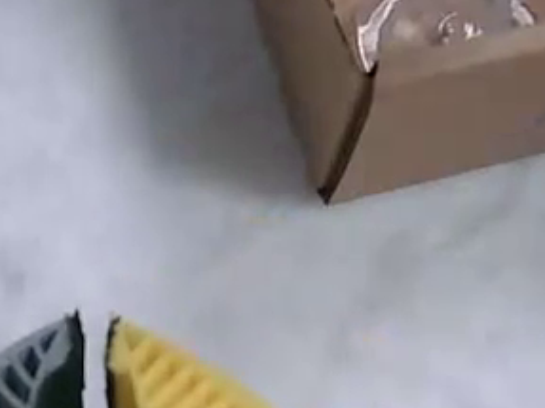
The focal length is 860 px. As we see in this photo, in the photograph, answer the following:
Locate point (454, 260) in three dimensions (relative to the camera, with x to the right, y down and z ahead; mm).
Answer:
(38, 12, 189)

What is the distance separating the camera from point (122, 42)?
0.655 feet

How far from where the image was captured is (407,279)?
187 mm

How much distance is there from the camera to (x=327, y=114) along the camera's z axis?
0.567 ft

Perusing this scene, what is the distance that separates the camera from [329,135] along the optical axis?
0.576 ft

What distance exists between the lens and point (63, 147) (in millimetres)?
191

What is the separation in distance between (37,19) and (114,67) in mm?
23

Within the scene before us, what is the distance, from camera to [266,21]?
0.656 ft

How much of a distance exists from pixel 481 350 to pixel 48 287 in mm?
90

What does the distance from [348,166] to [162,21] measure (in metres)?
0.060

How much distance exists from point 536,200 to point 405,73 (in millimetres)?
62

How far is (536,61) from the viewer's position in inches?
6.10

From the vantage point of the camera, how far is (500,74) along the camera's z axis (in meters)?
0.157

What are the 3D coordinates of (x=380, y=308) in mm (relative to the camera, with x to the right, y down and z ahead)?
(22, 22, 184)

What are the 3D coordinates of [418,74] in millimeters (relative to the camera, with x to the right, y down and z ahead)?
(24, -22, 149)

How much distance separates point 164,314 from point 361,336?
0.136 feet

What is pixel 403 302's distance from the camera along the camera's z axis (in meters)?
0.185

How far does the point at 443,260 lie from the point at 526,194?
24 mm
